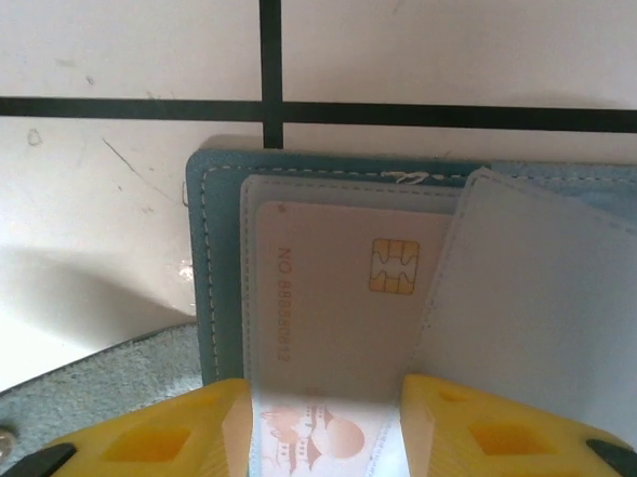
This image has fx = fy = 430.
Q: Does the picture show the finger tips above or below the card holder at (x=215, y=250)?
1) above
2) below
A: 2) below
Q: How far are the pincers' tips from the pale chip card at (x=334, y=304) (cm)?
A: 2.2 cm.
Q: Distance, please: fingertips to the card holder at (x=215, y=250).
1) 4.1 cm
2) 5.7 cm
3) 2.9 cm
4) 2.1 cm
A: 1) 4.1 cm
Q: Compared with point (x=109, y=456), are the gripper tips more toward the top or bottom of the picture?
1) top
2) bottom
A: 1) top
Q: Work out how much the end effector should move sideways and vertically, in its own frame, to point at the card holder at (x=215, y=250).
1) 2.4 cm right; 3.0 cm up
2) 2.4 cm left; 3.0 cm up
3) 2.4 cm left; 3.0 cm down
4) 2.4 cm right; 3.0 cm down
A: 2) 2.4 cm left; 3.0 cm up
